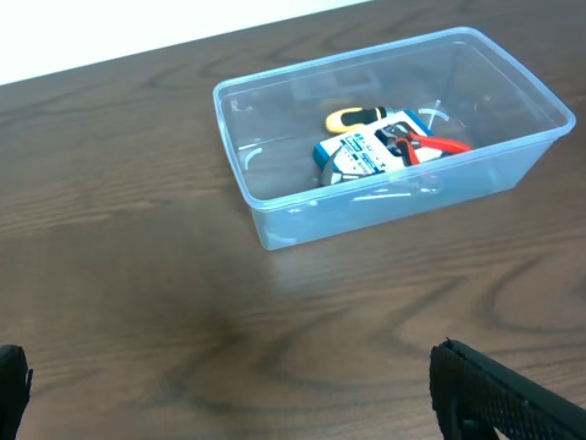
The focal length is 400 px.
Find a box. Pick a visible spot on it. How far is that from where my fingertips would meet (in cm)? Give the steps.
Where the fingertips would meet: at (231, 361), depth ~ 9.5 cm
Box: at (444, 73), depth ~ 49.3 cm
Forward = object depth - fingertip depth = 49.3 - 9.5 = 39.8 cm
Right of the fingertips ~ 26.3 cm
Down from the fingertips ~ -21.8 cm
Distance = sqrt(forward**2 + right**2 + down**2) = sqrt(39.8**2 + 26.3**2 + (-21.8)**2) = 52.4 cm
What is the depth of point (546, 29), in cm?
60.0
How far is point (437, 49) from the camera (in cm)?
46.6
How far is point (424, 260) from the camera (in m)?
0.406
